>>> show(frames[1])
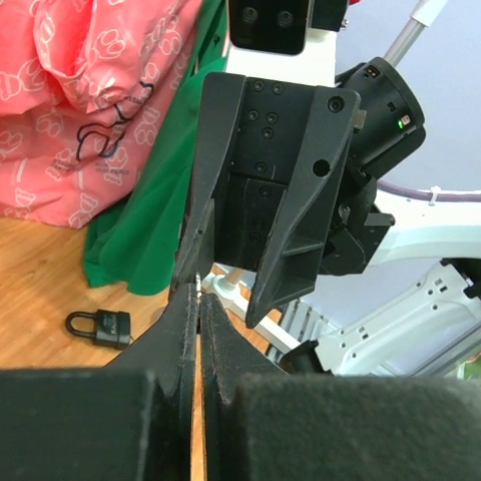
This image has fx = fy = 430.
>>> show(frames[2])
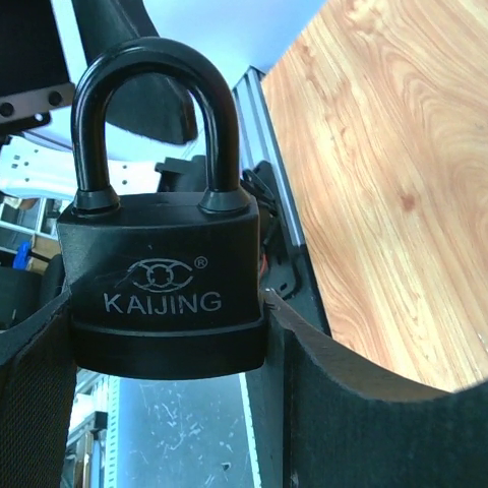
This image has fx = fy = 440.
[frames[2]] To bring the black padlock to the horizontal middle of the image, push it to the right.
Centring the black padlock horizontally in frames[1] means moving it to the right.
